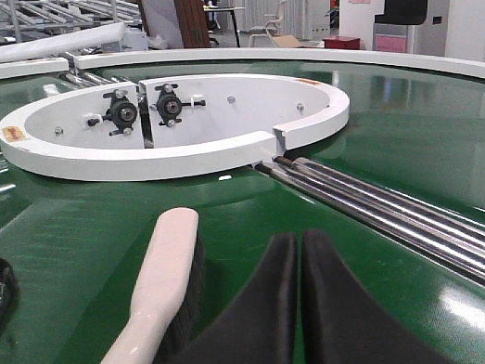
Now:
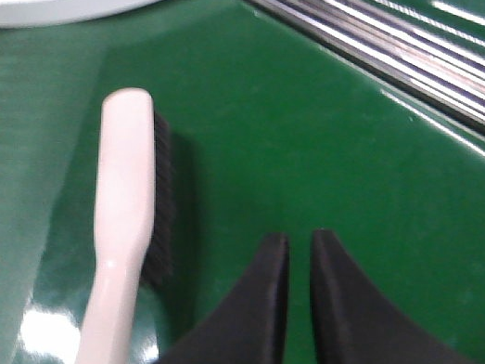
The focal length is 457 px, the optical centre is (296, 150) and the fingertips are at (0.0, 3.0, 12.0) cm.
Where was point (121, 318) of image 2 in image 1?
[143, 352]
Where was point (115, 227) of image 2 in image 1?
[152, 291]
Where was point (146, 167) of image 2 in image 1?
[185, 257]
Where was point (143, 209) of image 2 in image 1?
[178, 282]
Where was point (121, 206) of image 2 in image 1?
[160, 278]
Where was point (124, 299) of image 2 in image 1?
[149, 339]
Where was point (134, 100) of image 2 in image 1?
[183, 214]
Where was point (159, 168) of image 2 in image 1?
[193, 267]
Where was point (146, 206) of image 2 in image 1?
[180, 281]
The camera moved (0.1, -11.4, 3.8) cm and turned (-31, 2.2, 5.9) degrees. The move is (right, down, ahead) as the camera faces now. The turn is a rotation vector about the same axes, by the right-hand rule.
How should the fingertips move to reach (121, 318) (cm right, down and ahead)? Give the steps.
Same point in image 1: (143, 352)
Lens distortion: small
With the camera's turn undone = (143, 352) rotated by (31, -2.2, -5.9) degrees = (145, 108)
Disparity in y = 108 - 318 = -210 px
Pixels from centre = 108 - 150 = -42 px
Depth = (focal length · move down - pixels from centre · move ahead) / disparity = (457 · (-11.4) - (-42) · 3.8) / (-210) = (-5209.8 - (-159.6)) / (-210) = -5050.2 / (-210) = 24.0 cm
Right of the camera = (x - centre x) · depth / focal length = (121 - 296) · 24.0 / 457 = -9.2 cm
Down from the camera = (y - centre y) · depth / focal length = (318 - 150) · 24.0 / 457 = 8.8 cm
From the fingertips = (right, down, depth) - fingertips = (-9.2, 8.8, 24.0) - (0.0, 3.0, 12.0) = (-9.2, 5.8, 12.0) cm
Between the fingers? no
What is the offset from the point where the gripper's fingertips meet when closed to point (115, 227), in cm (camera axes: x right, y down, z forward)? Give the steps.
Same point in image 1: (152, 291)
Lens distortion: small
With the camera's turn undone = (152, 291) rotated by (31, -2.2, -5.9) degrees = (138, 53)
Disparity in y = 53 - 227 = -174 px
Pixels from centre = 53 - 150 = -97 px
Depth = (focal length · move down - pixels from centre · move ahead) / disparity = (457 · (-11.4) - (-97) · 3.8) / (-174) = (-5209.8 - (-368.6)) / (-174) = -4841.2 / (-174) = 27.8 cm
Right of the camera = (x - centre x) · depth / focal length = (115 - 296) · 27.8 / 457 = -11.0 cm
Down from the camera = (y - centre y) · depth / focal length = (227 - 150) · 27.8 / 457 = 4.7 cm
From the fingertips = (right, down, depth) - fingertips = (-11.0, 4.7, 27.8) - (0.0, 3.0, 12.0) = (-11.0, 1.7, 15.8) cm
Between the fingers? no
